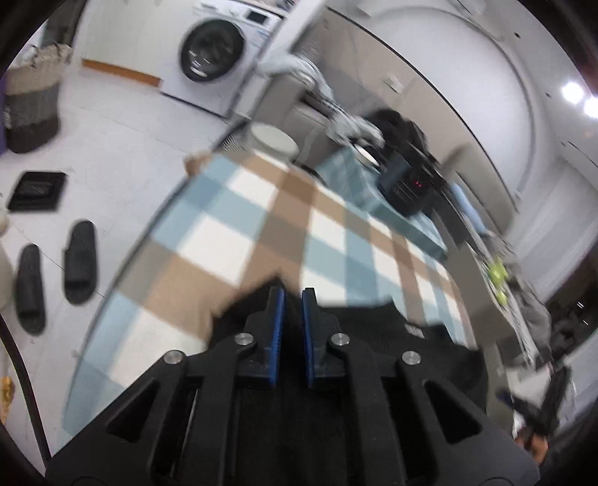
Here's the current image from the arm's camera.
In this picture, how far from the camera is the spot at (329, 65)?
1558 millimeters.

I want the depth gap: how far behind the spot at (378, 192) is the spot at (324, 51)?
408 millimeters.

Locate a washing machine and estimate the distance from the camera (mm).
(216, 56), 1118 millimeters

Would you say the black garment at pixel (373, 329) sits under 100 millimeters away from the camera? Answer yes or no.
No.

